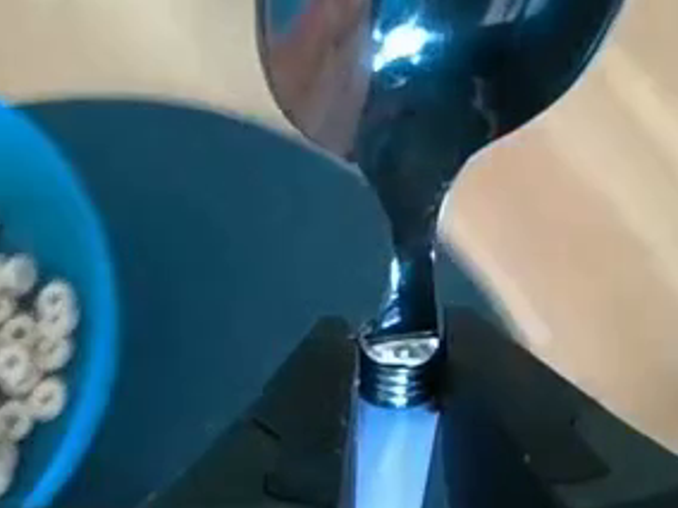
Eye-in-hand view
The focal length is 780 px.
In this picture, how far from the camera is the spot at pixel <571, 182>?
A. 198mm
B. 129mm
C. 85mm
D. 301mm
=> D. 301mm
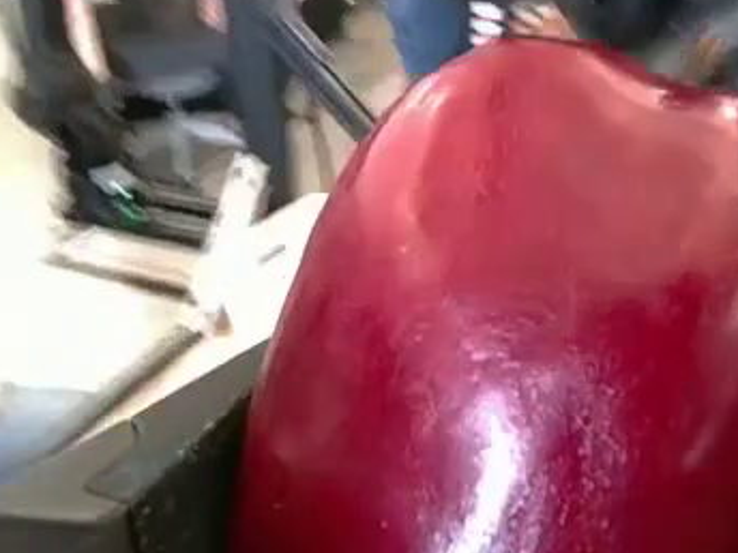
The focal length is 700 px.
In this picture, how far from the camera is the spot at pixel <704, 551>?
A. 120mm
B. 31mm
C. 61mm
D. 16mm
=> C. 61mm
